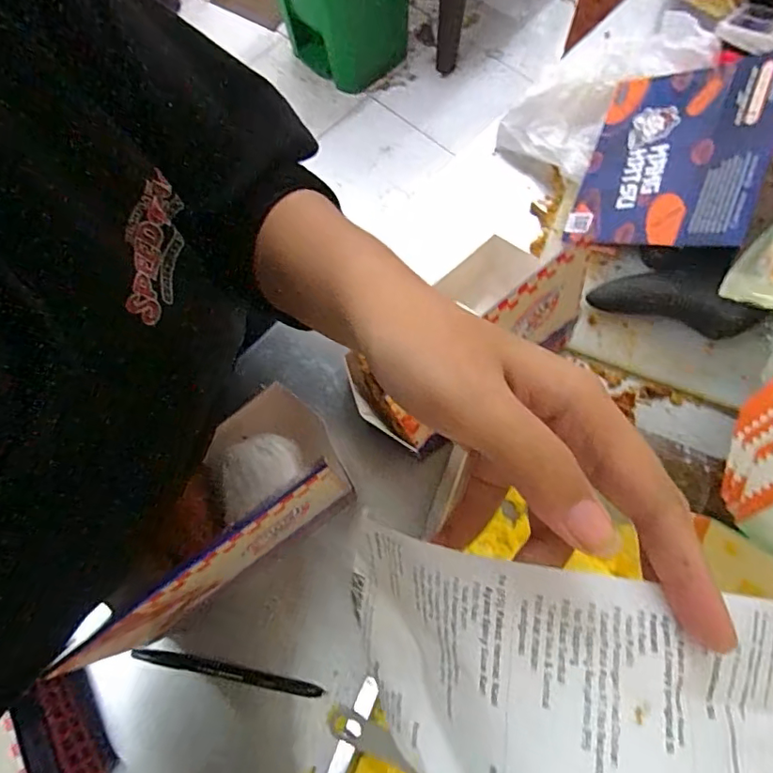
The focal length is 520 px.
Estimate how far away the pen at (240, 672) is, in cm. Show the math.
Edge pixels: (132, 651), (326, 694)
Physical size across the view: about 15.2 cm
Apparent size = sqrt((326 - 132)^2 + (694 - 651)^2) = 199 px
Distance from the camera = focal length * physical size / apparent size = 520 * 15.2 / 199 = 39.7 cm
